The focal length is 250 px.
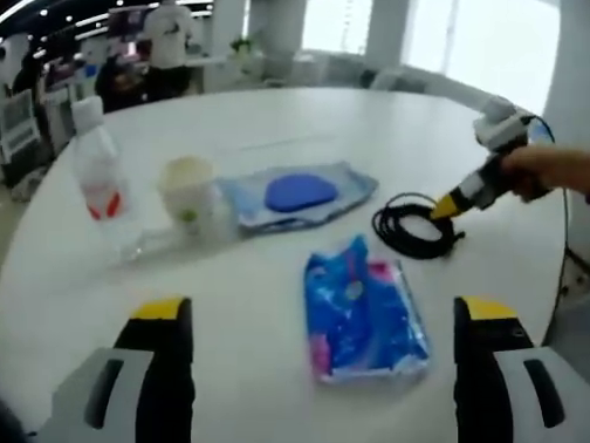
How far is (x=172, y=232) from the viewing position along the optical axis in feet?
0.924

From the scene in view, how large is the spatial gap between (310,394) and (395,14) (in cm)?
332.1

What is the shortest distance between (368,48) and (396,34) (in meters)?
0.497

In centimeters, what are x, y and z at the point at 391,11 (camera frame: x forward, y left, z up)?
(199.3, -109.1, 248.6)

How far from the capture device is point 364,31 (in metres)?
2.498

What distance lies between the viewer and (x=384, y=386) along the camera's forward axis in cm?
15.9

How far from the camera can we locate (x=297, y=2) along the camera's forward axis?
3.343 m

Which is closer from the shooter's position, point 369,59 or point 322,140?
point 322,140

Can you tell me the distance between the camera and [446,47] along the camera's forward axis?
169.9 cm

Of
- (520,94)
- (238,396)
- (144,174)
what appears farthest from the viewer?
(520,94)

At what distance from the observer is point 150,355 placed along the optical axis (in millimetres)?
164

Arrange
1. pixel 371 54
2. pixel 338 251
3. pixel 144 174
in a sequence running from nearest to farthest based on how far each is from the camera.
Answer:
pixel 338 251, pixel 144 174, pixel 371 54

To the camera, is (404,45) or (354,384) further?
(404,45)

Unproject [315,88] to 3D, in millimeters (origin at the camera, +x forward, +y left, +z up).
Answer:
(1064, -88, 632)

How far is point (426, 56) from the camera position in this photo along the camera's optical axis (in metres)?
1.956

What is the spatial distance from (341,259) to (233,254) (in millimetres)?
115

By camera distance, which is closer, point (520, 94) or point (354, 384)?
point (354, 384)

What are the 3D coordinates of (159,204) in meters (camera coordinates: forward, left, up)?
(0.322, 0.197, 0.020)

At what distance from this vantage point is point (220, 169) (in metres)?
0.406

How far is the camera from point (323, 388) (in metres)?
0.160

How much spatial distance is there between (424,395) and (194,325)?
0.203 metres

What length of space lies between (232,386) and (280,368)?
4.2 centimetres

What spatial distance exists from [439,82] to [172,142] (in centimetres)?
259.9
